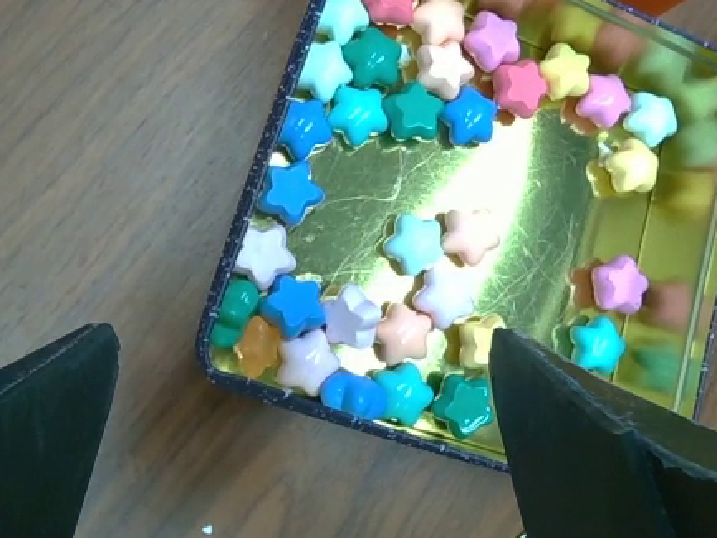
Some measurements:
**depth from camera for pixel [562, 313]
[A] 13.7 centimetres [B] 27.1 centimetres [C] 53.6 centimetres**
B

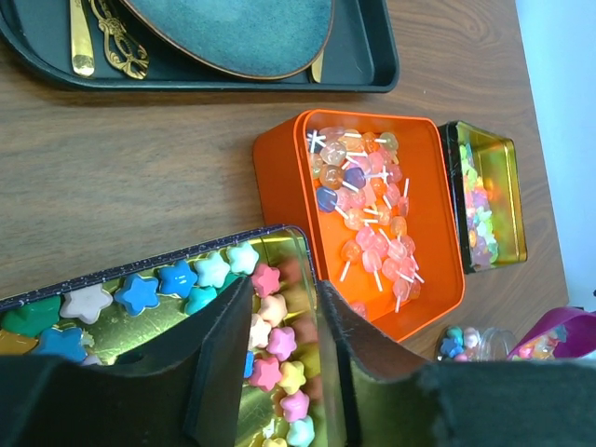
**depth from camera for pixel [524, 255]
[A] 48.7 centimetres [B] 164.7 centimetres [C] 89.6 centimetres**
A

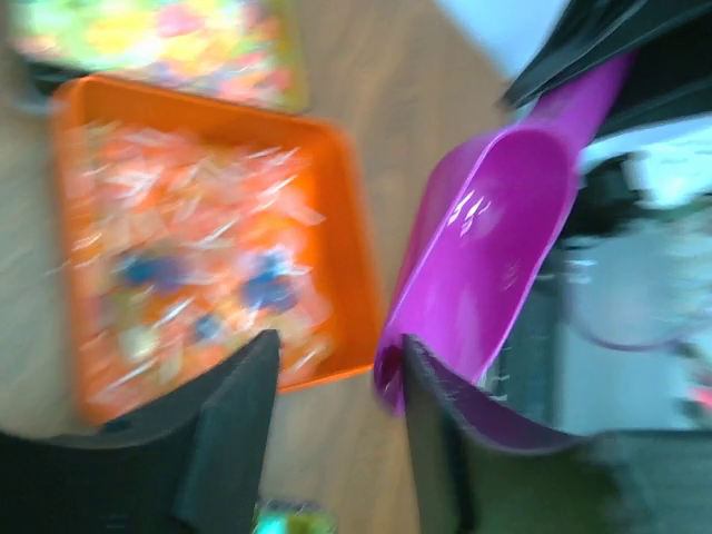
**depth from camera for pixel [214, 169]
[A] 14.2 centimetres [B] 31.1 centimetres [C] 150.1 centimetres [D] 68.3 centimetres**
B

